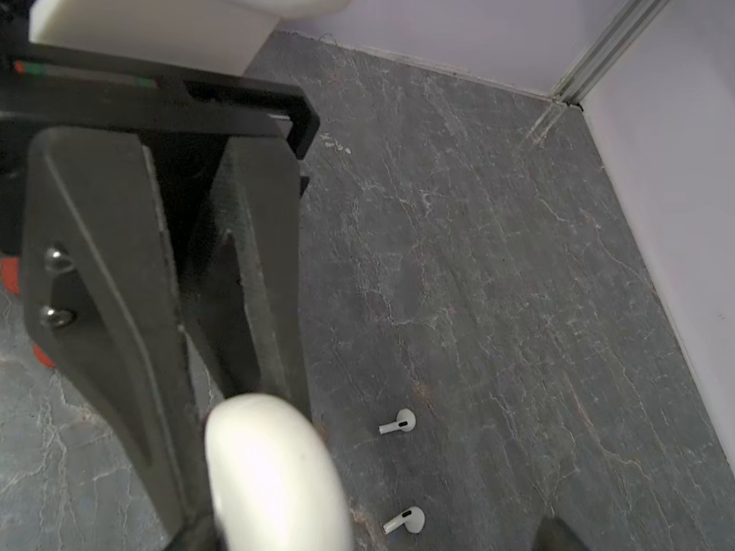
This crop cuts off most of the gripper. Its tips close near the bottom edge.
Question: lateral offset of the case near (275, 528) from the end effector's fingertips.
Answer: 0.017 meters left.

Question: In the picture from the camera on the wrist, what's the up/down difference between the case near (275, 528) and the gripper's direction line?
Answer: 0.009 meters up.

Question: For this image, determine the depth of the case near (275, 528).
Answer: 0.087 meters.

